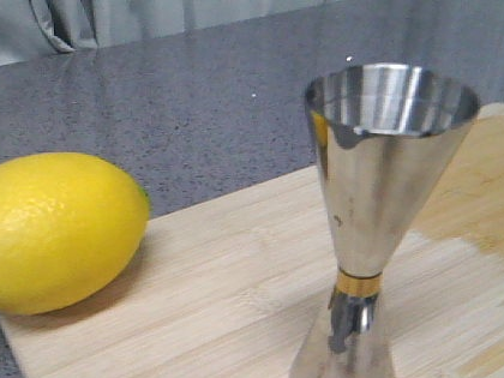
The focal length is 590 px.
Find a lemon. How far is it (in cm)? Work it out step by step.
Location: (45, 227)
Edge pixels: (1, 311), (80, 154)
Size in the image = sqrt((80 - 1)^2 + (311 - 154)^2) = 176 px
Real size ≈ 7.3 cm
Depth = focal length * real size / size in the image = 590 * 7.3 / 176 = 24.5 cm
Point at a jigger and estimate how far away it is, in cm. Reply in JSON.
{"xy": [367, 102], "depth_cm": 17.4}
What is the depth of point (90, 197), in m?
0.242
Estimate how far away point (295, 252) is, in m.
0.301
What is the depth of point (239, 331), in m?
0.256
